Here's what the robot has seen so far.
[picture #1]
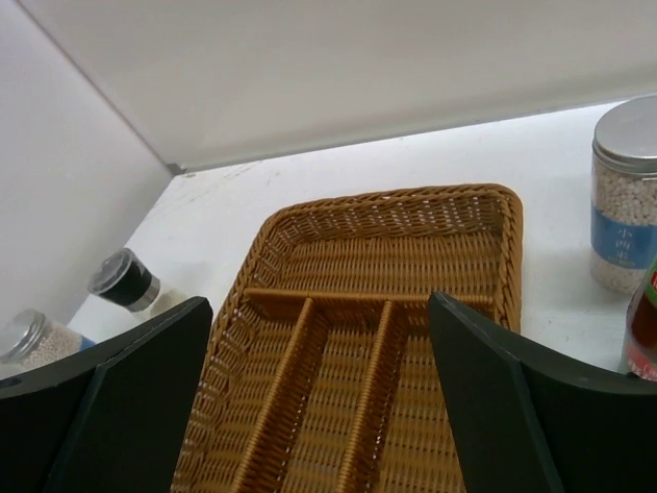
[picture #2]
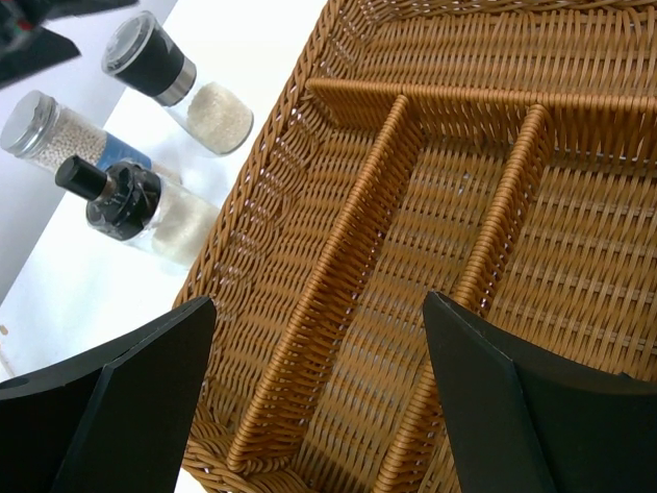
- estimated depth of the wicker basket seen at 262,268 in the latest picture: 34 centimetres
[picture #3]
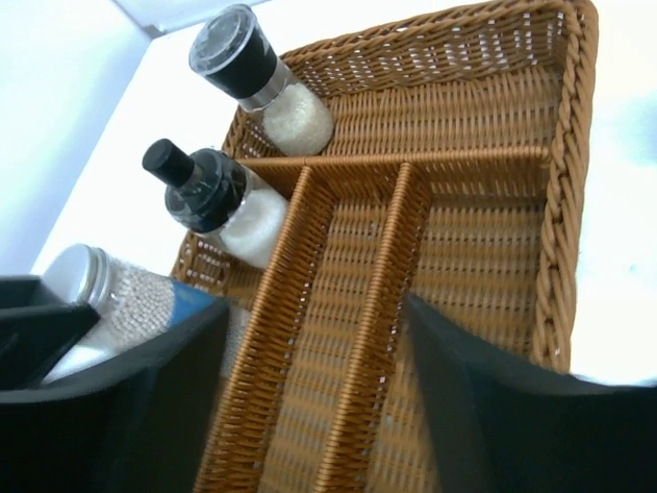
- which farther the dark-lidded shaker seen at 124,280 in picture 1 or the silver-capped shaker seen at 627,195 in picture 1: the dark-lidded shaker
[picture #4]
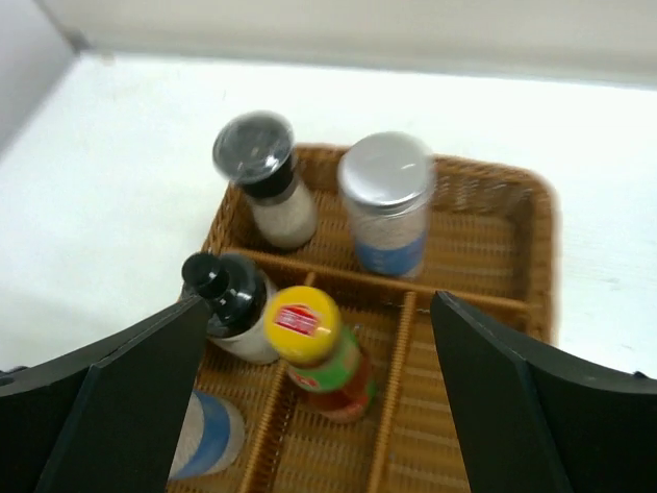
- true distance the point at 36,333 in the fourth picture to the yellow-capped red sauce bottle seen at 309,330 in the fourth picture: 39 centimetres
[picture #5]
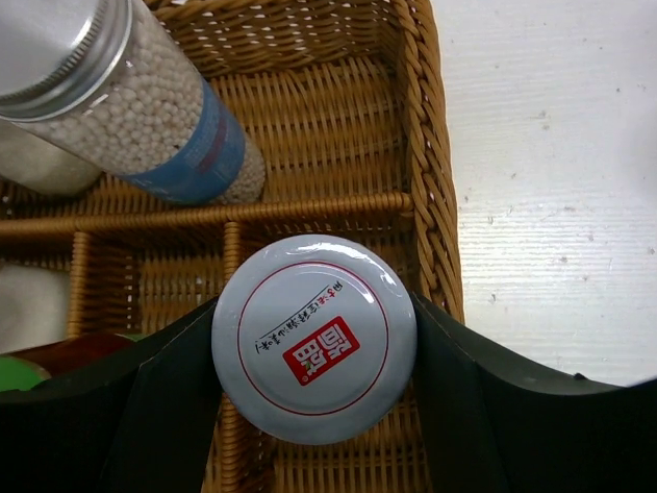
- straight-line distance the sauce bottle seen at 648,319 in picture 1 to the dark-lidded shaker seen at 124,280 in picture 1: 46 centimetres
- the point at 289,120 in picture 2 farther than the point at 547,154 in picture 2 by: 8 centimetres
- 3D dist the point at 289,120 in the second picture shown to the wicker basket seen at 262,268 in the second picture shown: 12 centimetres
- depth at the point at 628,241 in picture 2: 22 centimetres
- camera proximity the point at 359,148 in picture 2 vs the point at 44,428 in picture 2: the point at 44,428 in picture 2
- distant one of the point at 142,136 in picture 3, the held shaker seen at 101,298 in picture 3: the point at 142,136 in picture 3
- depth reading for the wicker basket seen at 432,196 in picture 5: 18 centimetres
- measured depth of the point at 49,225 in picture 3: 68 centimetres
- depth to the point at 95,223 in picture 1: 79 centimetres
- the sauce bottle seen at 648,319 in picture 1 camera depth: 21 centimetres
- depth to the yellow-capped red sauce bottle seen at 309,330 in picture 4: 19 centimetres
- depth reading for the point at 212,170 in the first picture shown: 80 centimetres
